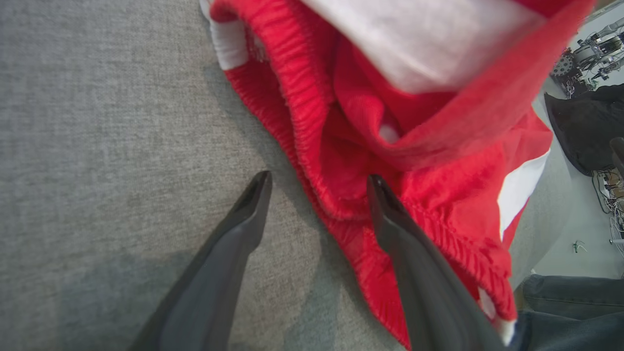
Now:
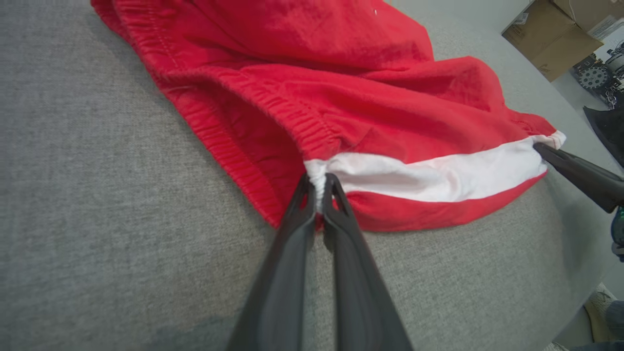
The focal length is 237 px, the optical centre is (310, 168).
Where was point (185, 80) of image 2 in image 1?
moved
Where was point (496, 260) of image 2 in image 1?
hidden
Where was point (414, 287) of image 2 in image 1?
[315, 316]
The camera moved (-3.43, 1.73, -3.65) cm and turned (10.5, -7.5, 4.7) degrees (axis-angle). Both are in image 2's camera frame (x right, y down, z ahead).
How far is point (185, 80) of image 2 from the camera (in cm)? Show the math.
Match in image 1: it moved, so can't triangulate
Depth by eye ≈ 11.6 cm
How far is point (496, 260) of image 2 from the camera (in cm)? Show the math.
Match in image 1: hidden, so can't triangulate
Depth by eye ≈ 15.3 cm
